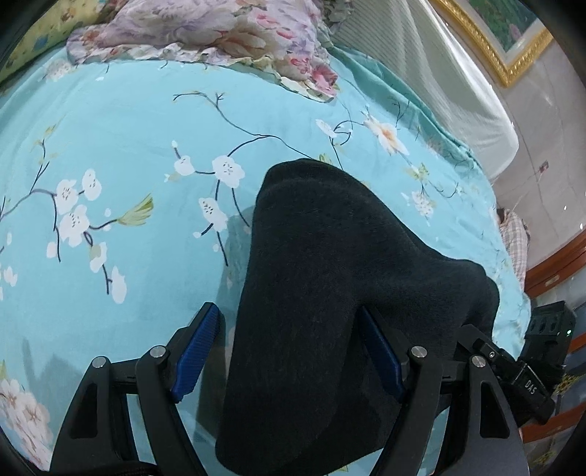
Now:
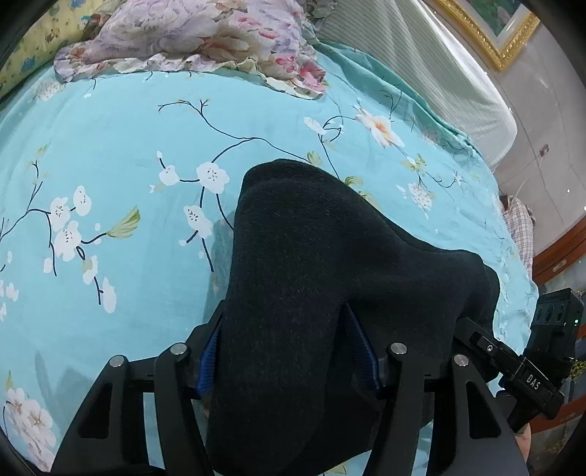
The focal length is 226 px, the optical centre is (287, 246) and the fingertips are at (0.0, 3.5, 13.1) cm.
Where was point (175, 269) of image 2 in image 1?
[188, 261]
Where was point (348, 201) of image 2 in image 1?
[371, 204]
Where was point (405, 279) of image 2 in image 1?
[418, 284]
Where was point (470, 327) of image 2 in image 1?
[473, 333]
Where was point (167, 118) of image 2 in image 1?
[182, 108]
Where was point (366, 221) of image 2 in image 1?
[387, 226]
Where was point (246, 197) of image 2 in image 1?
[268, 193]
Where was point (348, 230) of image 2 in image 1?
[370, 233]
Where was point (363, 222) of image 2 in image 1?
[383, 226]
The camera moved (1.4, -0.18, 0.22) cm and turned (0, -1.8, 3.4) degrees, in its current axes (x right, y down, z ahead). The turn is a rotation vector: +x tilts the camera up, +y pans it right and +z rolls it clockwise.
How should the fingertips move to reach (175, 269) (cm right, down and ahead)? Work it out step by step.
In image 1: (188, 261)
Lens distortion: too large to triangulate
Depth by eye ≈ 12.2 cm
Right of the camera ≈ -6.7 cm
Down from the camera ≈ 1.4 cm
From the fingertips = (right, down, depth) - fingertips = (-6.7, 1.4, 12.2) - (0.0, 3.5, 13.1) = (-6.7, -2.1, -0.9) cm
Is that point where the fingertips would close? no
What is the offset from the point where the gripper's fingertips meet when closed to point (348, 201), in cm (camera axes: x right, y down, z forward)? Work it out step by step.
In image 1: (371, 204)
Lens distortion: small
Corrected for the turn = (371, 204) rotated by (0, 1.8, -3.4) degrees = (376, 198)
Shift in x = 376 - 348 = 28 px
Pixels from centre = 376 - 287 = 89 px
Depth = (focal length · move right - pixels from centre · move ahead) / shift = (226 · 1.4 - 89 · 0.22) / 28 = (316.4 - 19.58) / 28 = 296.82 / 28 = 10.6 cm
Right of the camera ≈ 3.0 cm
Down from the camera ≈ -2.2 cm
From the fingertips = (right, down, depth) - fingertips = (3.0, -2.2, 10.6) - (0.0, 3.5, 13.1) = (3.0, -5.7, -2.5) cm
Is that point where the fingertips would close? no
